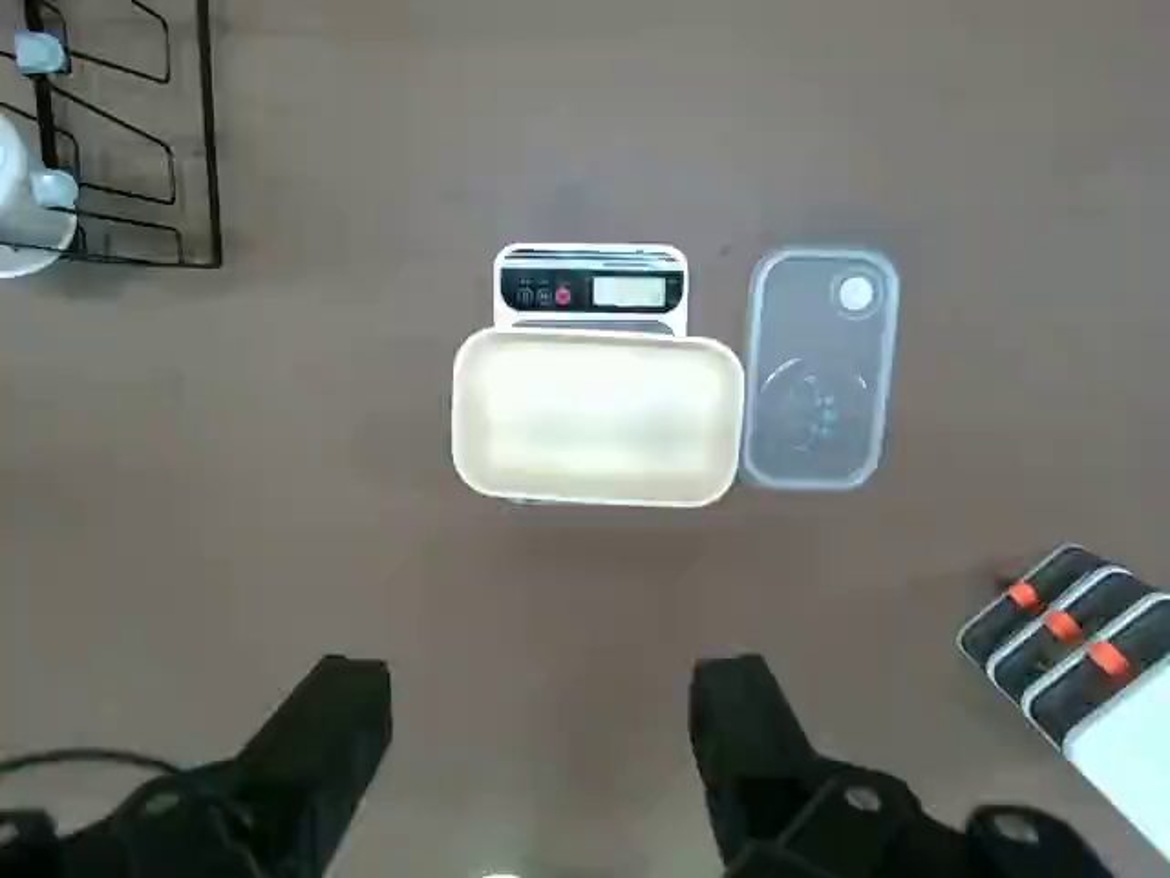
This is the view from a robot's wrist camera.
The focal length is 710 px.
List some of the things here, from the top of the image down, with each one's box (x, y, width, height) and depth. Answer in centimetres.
1. black wire rack: [0, 0, 223, 269]; 55.6 cm
2. white digital scale: [494, 243, 195, 94]; 53.8 cm
3. clear plastic lid: [742, 249, 157, 241]; 55.9 cm
4. cream plastic container: [452, 329, 292, 178]; 53.5 cm
5. white black orange device: [960, 556, 210, 304]; 49.2 cm

